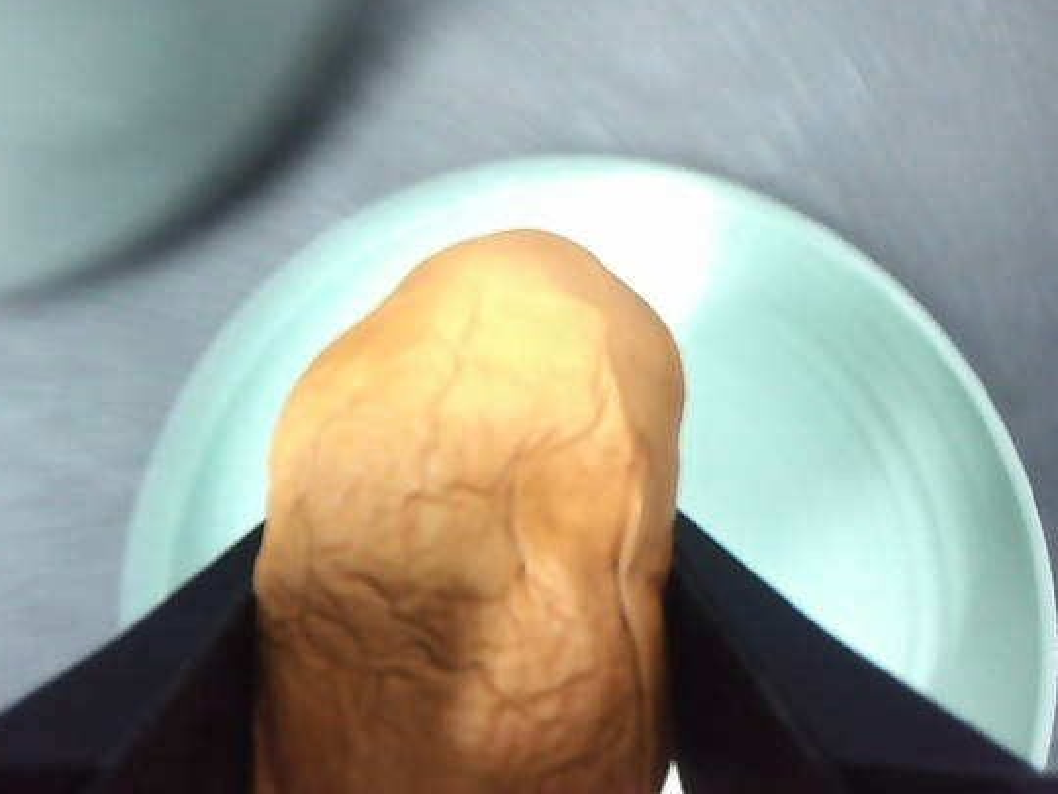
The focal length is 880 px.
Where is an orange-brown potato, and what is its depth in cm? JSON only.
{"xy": [461, 569], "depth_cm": 8.8}
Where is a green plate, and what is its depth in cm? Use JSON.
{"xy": [849, 459], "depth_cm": 21.3}
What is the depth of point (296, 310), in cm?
23.3
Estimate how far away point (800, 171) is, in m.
0.241
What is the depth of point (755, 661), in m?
0.083
